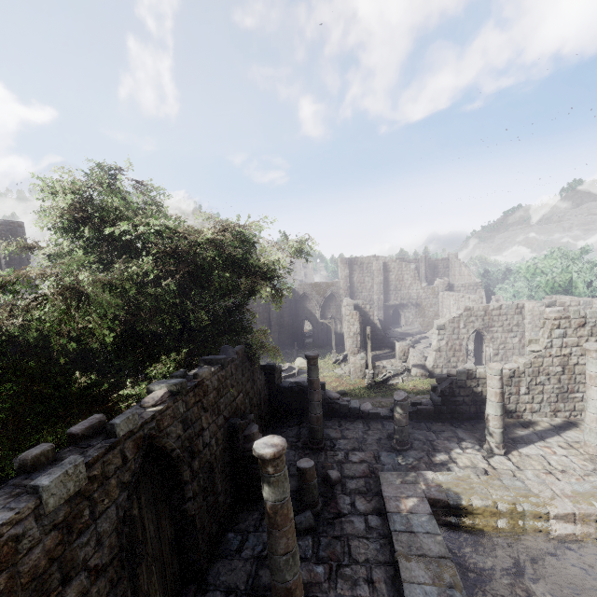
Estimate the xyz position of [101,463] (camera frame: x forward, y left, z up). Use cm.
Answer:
(465, 307, -257)

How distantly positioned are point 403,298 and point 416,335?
809 cm

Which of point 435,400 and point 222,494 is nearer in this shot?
point 222,494

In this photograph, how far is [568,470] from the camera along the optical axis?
1016 centimetres

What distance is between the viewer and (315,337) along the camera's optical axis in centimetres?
4625

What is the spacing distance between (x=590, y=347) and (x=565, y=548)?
21.9ft

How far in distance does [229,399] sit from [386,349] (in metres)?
29.1

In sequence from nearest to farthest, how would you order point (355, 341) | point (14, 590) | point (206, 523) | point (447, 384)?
point (14, 590), point (206, 523), point (447, 384), point (355, 341)

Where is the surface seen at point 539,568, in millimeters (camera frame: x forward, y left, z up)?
(7234, -5844, -6545)

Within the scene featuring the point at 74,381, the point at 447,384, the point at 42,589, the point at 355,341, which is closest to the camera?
the point at 42,589

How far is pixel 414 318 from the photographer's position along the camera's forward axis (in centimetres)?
4478

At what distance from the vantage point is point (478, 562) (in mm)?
7422

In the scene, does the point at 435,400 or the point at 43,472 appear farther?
the point at 435,400

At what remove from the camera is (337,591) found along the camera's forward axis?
661cm

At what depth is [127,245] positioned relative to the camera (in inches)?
400

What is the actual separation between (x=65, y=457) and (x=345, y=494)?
8281mm

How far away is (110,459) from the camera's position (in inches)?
191

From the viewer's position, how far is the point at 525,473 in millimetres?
10211

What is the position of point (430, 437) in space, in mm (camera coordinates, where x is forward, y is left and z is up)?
(12727, -5628, -5906)

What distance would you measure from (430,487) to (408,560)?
115 inches

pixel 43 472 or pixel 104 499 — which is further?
pixel 104 499

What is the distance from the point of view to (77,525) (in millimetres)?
4164

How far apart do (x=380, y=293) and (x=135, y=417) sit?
138 ft
